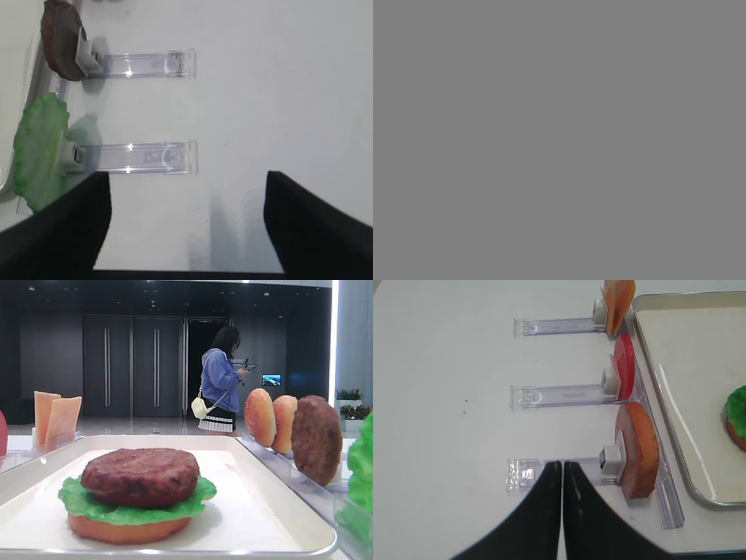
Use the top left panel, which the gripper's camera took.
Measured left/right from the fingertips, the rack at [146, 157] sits 4.7 cm left.
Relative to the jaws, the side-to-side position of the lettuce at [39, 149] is 13.1 cm left.
